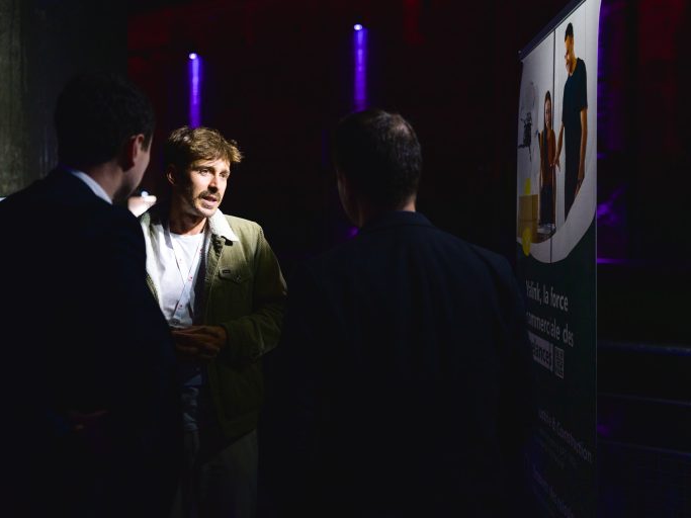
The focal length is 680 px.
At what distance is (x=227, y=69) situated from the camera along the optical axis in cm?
788

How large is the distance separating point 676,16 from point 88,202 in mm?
5648

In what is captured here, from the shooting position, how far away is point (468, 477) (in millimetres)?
1452

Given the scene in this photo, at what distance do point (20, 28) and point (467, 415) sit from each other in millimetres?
4540

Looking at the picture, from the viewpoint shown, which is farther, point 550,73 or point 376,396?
point 550,73

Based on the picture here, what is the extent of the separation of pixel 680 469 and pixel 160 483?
223 centimetres

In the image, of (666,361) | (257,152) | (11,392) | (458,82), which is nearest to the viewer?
(11,392)

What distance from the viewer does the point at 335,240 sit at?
7320mm

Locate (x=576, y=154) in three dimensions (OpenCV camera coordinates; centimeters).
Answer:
(81, -37, 239)

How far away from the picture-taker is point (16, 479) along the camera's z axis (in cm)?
135

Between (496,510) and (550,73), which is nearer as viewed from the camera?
(496,510)

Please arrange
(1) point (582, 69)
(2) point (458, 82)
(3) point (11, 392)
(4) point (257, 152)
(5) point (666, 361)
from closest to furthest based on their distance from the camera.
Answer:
(3) point (11, 392), (1) point (582, 69), (5) point (666, 361), (2) point (458, 82), (4) point (257, 152)

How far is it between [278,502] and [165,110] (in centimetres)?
745

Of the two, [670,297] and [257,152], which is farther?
[257,152]

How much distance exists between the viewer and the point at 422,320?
145cm

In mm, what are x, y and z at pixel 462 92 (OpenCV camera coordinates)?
(1113, -1579, 6443)

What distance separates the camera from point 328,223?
731 centimetres

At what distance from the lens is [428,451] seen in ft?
4.74

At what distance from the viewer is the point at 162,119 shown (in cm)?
829

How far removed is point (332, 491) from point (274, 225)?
6.31 meters

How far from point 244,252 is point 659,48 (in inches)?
181

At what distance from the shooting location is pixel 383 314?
1.43 meters

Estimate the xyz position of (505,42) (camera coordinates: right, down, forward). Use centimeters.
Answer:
(145, -195, 615)
